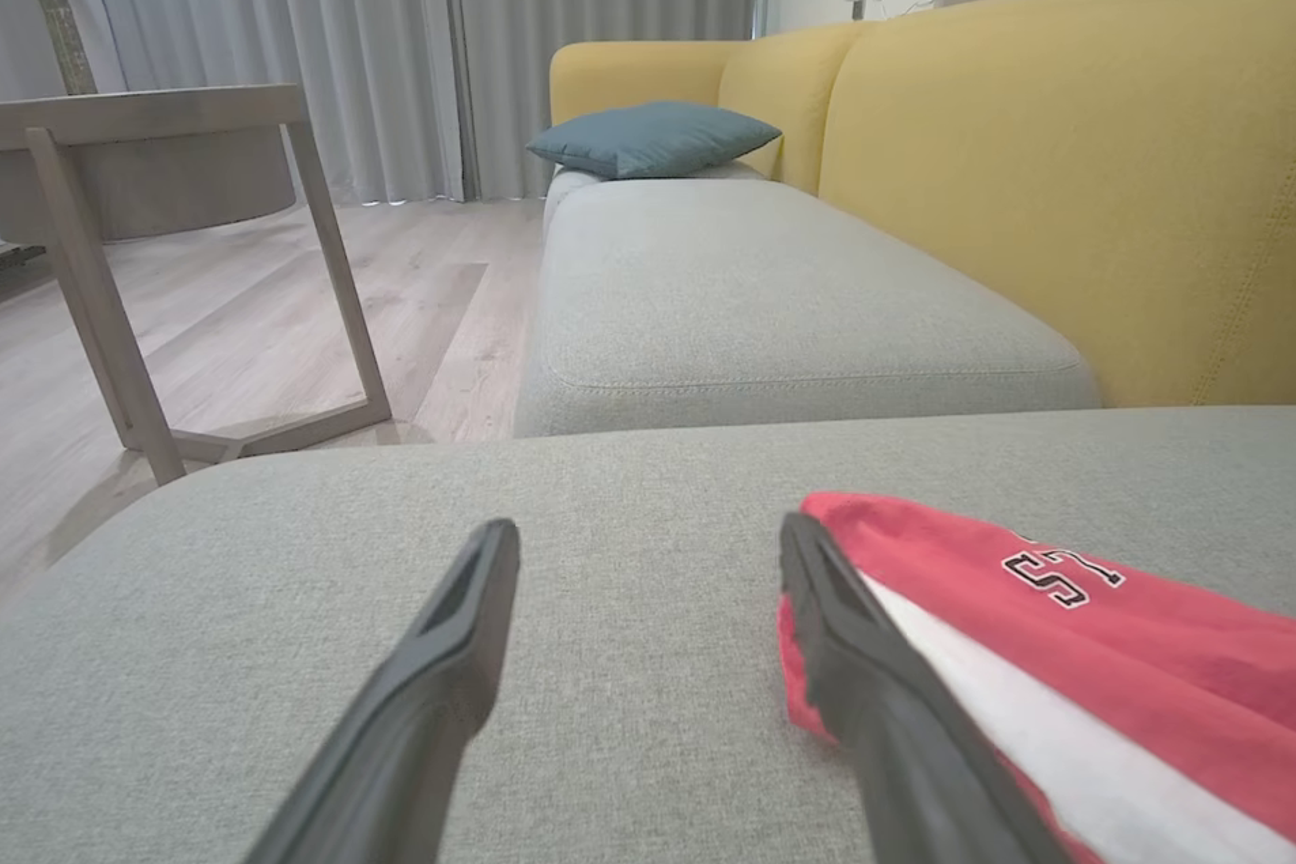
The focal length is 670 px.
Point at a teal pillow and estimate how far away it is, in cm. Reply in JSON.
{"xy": [667, 139], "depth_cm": 154.3}
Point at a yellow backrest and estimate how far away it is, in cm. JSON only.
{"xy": [1193, 148], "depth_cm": 55.7}
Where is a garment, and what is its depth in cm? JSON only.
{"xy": [1259, 754], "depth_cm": 15.4}
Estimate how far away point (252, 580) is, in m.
0.30
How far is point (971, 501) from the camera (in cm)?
33.0
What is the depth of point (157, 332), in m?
1.72
